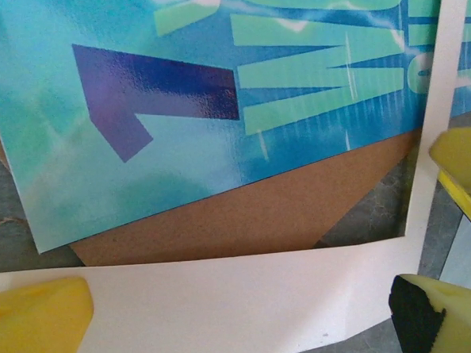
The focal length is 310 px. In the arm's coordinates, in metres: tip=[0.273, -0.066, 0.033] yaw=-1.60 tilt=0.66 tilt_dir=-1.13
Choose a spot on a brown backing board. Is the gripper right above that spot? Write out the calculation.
Brown backing board: pixel (281, 212)
Where the gripper would land: (198, 262)
Gap right in the image ~ 0.041 m
Gap up in the image ~ 0.012 m
Image right, in the arm's axes = (cos(yaw), sin(yaw)) = (cos(-1.60), sin(-1.60)) = (-0.029, -1.000)
Image up, in the arm's axes = (-sin(yaw), cos(yaw)) = (1.000, -0.029)
Move = gap right * image right + gap up * image up = 0.041 * (-0.029, -1.000) + 0.012 * (1.000, -0.029) = (0.011, -0.041) m
New position = tip + move = (0.273, -0.066) + (0.011, -0.041) = (0.284, -0.107) m
Distance to move = sqrt(0.011**2 + (-0.041)**2) = 0.042 m
Lined up (within 0.02 m)? 0.042 >= 0.02, so no
